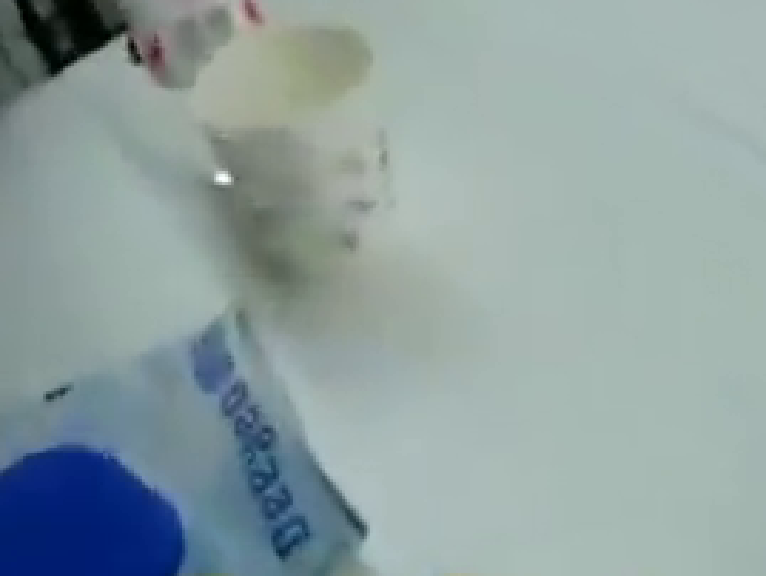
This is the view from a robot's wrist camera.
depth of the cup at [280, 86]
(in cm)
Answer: That's 20.2 cm.
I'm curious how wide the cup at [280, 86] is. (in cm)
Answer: 5.5 cm, roughly.
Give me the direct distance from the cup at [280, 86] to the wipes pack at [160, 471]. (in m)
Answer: They're about 0.137 m apart.
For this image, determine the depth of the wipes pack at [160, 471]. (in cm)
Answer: 18.8 cm from the camera.
